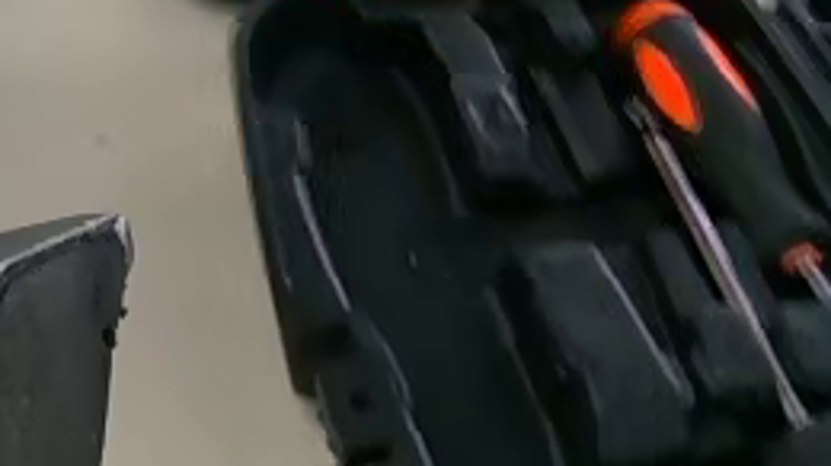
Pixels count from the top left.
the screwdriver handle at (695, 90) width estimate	2 cm
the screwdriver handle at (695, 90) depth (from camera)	30 cm
